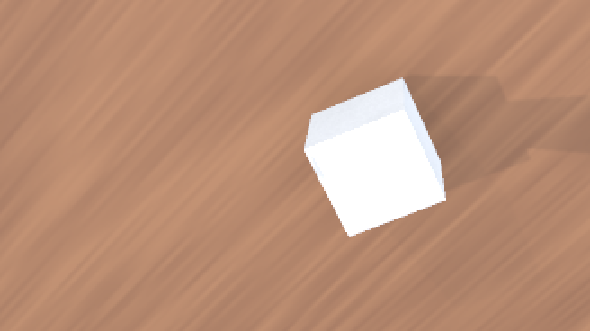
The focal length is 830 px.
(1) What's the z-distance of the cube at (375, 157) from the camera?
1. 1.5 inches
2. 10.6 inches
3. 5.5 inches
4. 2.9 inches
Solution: 3.
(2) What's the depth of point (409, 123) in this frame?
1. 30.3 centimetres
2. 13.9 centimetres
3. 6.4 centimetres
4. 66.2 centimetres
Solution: 2.
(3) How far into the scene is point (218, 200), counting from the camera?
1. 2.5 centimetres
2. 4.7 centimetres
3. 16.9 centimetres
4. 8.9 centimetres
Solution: 3.
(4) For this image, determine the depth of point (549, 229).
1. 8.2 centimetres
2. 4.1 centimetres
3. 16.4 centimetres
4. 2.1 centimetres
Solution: 3.
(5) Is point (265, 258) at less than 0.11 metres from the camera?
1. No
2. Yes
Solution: 1.
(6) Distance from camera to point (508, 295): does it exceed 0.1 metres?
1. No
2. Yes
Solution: 2.
